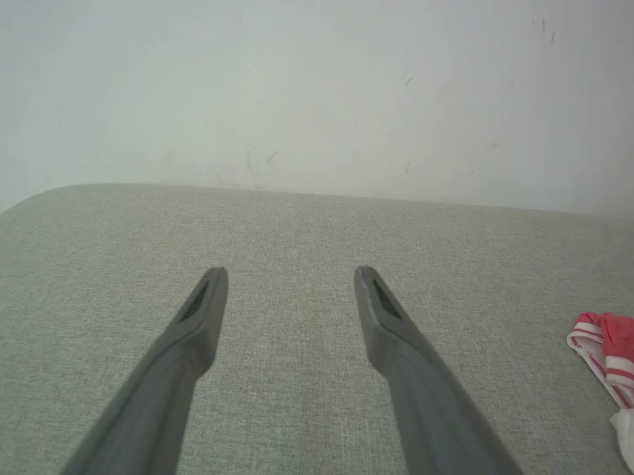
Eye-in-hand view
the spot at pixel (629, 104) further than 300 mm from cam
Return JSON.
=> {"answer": true}
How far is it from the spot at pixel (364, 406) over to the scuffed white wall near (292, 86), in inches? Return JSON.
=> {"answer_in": 17.4}
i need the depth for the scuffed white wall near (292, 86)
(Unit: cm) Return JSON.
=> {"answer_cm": 48.2}
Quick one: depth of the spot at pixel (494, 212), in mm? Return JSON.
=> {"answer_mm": 384}
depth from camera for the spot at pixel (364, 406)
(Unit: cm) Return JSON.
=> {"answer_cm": 18.4}
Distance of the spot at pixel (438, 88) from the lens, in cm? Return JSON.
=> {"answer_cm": 47.6}
